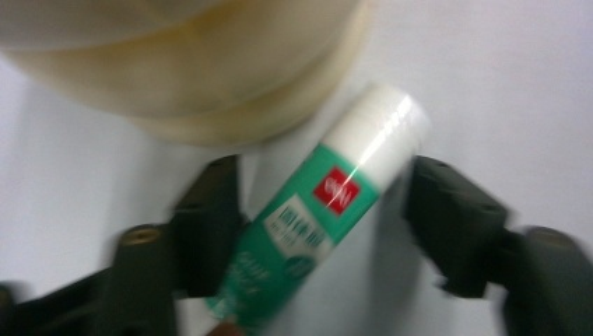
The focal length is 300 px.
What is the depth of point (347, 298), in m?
0.106
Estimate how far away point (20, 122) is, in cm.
13.0
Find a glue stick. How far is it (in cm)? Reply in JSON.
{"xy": [351, 168], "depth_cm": 8.6}
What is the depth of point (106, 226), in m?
0.119
